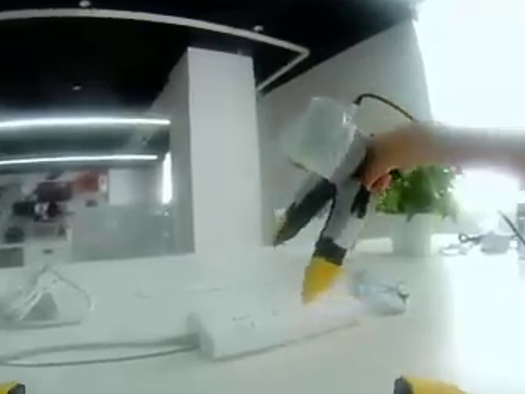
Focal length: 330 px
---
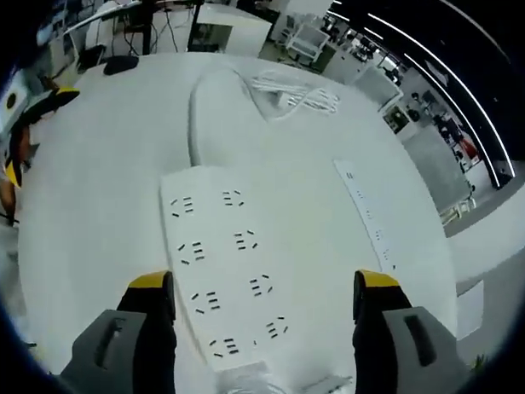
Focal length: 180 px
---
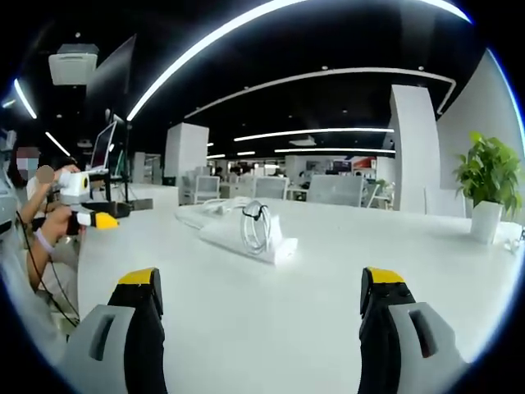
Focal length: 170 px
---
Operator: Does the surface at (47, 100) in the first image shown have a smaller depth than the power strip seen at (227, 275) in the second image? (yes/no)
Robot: No.
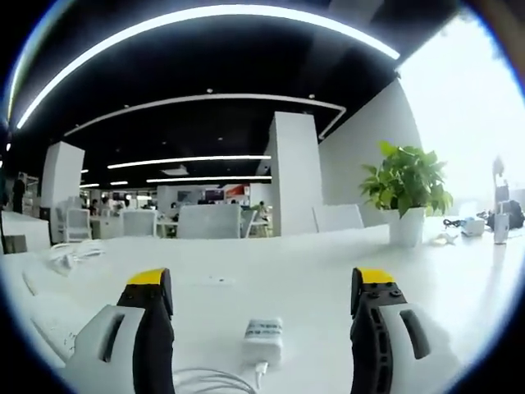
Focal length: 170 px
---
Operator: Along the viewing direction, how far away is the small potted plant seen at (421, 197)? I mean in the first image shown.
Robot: Around 0.88 m.
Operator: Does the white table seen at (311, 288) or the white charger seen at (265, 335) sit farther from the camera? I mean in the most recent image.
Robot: The white table.
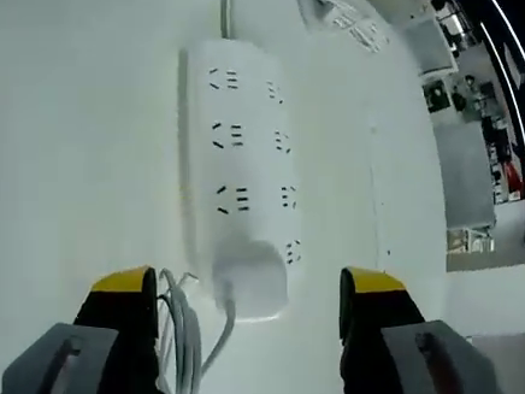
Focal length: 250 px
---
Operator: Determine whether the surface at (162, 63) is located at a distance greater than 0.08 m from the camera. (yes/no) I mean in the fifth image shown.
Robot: Yes.
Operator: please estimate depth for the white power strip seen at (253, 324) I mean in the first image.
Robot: Around 0.31 m.
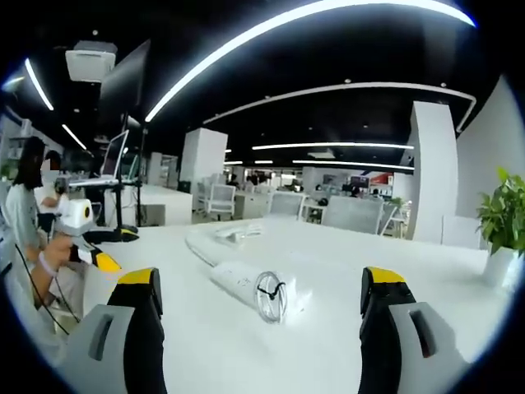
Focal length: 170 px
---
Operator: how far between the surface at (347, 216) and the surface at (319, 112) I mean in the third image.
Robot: Around 3.53 m.
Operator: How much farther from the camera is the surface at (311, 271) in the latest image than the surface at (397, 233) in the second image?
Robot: 0.12 m.
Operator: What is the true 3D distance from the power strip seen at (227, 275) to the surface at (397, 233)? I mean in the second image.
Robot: Around 0.36 m.
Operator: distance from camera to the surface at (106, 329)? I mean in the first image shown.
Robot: Around 0.32 m.
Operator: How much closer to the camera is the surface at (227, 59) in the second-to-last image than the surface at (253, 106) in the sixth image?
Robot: 3.03 m.
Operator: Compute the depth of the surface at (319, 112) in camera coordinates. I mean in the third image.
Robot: Around 3.44 m.
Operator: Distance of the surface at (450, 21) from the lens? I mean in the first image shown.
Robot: Around 2.00 m.
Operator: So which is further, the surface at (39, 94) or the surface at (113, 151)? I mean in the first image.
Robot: The surface at (113, 151).
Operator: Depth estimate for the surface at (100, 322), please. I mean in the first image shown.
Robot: Around 0.34 m.
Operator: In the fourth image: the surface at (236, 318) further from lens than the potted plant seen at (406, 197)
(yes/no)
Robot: No.
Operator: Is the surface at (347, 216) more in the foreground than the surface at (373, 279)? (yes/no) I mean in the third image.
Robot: No.
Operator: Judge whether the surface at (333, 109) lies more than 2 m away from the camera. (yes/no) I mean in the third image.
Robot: Yes.
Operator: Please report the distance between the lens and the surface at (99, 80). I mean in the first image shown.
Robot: Around 3.20 m.
